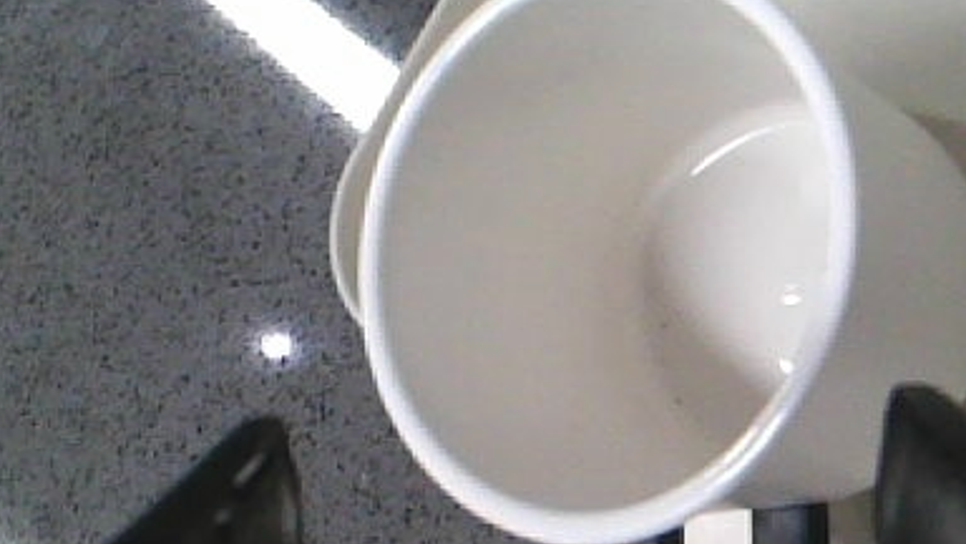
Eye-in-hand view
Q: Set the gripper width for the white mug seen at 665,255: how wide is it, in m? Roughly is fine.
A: 0.11 meters
